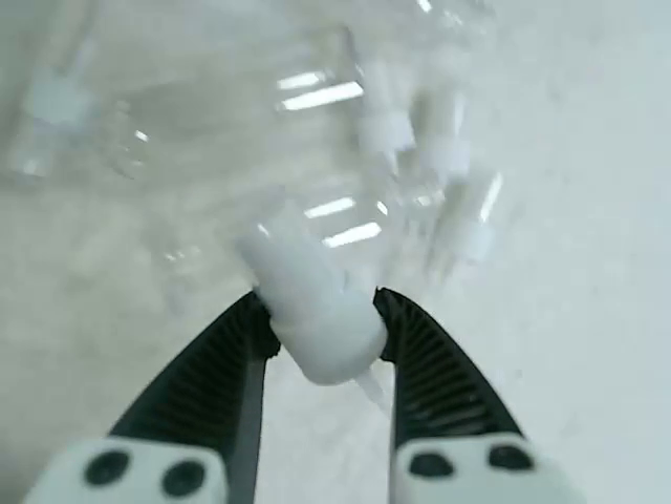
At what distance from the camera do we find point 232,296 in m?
0.219

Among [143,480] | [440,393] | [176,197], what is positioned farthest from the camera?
[176,197]

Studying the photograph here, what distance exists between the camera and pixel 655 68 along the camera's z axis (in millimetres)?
261

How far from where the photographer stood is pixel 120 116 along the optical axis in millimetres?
208

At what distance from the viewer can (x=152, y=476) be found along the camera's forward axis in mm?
71

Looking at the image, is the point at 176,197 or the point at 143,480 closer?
the point at 143,480

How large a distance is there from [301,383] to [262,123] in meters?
0.126

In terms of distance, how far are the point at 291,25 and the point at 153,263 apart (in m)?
0.127

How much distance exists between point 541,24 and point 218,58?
0.166 metres

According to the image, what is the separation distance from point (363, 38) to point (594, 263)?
0.550 feet

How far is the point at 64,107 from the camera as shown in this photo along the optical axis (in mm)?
202

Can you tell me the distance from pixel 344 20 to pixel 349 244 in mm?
107

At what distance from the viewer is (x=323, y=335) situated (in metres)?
0.122

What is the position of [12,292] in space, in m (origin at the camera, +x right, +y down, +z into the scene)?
(-0.142, 0.017, 0.201)

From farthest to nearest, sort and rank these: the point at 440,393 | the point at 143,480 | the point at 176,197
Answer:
the point at 176,197 → the point at 440,393 → the point at 143,480

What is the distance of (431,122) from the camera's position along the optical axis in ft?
0.755

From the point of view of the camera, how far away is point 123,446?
0.249ft

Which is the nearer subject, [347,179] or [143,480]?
[143,480]

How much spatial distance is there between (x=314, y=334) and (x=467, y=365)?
0.040 meters

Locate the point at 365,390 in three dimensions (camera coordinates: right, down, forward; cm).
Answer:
(0.9, 6.9, 23.7)

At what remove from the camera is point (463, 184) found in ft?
0.781

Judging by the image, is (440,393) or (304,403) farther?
(304,403)

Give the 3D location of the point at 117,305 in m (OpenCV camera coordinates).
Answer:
(-0.102, 0.023, 0.211)
